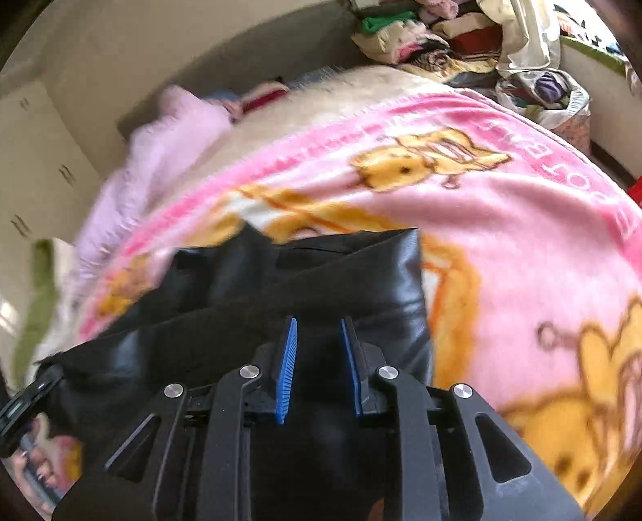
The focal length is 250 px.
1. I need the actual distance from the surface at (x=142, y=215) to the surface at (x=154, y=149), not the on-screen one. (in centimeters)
24
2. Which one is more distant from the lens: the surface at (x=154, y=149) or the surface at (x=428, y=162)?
surface at (x=154, y=149)
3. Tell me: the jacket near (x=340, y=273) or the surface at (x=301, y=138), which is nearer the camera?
jacket near (x=340, y=273)
